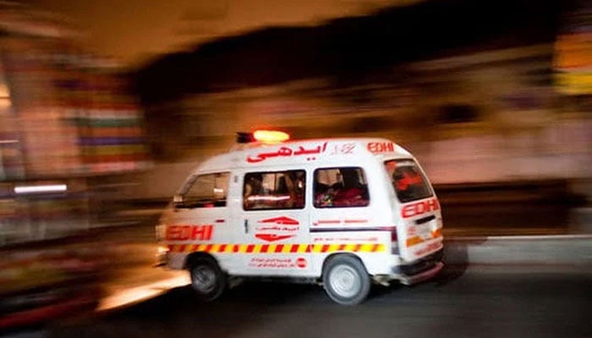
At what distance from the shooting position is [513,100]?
519 inches

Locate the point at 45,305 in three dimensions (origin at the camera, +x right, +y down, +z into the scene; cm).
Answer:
(-196, 107, 555)

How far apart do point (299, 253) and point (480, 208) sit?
20.8 feet

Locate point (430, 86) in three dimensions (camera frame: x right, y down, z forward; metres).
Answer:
(2.62, -1.61, 13.88)

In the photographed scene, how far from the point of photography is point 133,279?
1084 cm

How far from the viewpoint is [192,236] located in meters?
9.22

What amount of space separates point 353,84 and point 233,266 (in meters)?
6.82

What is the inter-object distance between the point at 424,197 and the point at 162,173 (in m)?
10.1

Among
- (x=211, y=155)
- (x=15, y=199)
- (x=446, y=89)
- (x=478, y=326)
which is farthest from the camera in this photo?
(x=211, y=155)

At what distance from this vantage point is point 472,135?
13.6 m

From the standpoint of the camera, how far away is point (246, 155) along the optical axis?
9000mm

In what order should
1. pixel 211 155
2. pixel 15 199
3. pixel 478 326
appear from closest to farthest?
pixel 15 199 < pixel 478 326 < pixel 211 155

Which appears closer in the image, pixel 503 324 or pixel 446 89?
pixel 503 324

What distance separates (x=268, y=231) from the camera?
339 inches

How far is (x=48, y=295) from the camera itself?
5.58 m

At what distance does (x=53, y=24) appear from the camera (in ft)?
19.6

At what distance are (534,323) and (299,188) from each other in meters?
3.06

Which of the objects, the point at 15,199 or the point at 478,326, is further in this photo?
the point at 478,326

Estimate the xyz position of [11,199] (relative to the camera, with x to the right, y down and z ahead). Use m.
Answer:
(-2.14, 0.23, 5.35)

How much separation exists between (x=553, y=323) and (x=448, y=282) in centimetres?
221

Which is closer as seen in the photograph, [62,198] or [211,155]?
[62,198]

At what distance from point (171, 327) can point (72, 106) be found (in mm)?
2950

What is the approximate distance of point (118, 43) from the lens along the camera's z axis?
1471 centimetres
